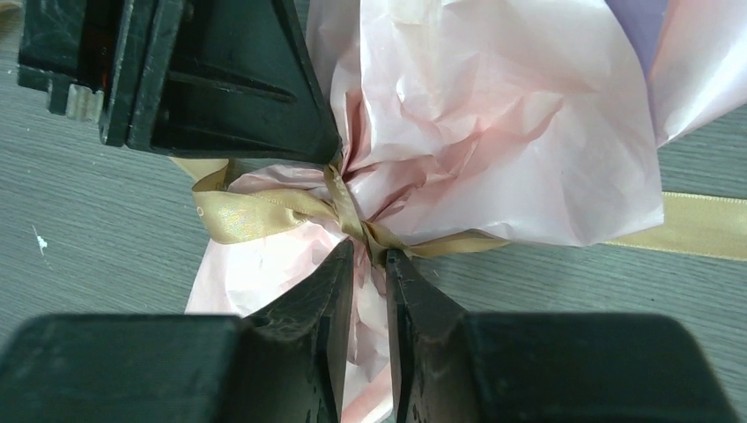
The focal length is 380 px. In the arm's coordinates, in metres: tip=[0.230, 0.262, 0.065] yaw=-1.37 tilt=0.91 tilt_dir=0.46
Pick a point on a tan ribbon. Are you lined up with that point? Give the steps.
Tan ribbon: pixel (704, 229)
Spot straight below the gripper: (367, 255)
Offset right in the image ≈ 0.133 m
Offset up in the image ≈ 0.011 m
Image right, in the arm's axes = (cos(yaw), sin(yaw)) = (cos(-1.37), sin(-1.37)) = (0.199, -0.980)
Image up, in the arm's axes = (-sin(yaw), cos(yaw)) = (0.980, 0.199)
Move = offset right × image right + offset up × image up = 0.133 × (0.199, -0.980) + 0.011 × (0.980, 0.199) = (0.037, -0.128) m
New position = tip + move = (0.230, 0.262) + (0.037, -0.128) = (0.267, 0.134) m
Length of the move = √(0.037² + (-0.128)²) = 0.133 m
Lined up (within 0.02 m)? 0.133 ≥ 0.02, so no
